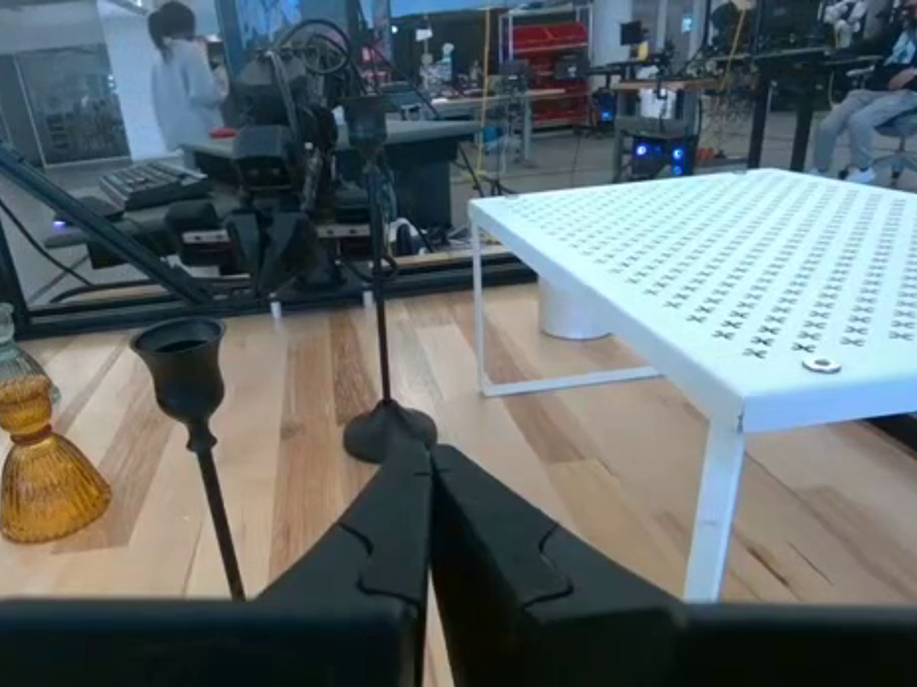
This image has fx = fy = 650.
- measured fingertip distance to the black holder seen at <179, 345>: 13.0 centimetres
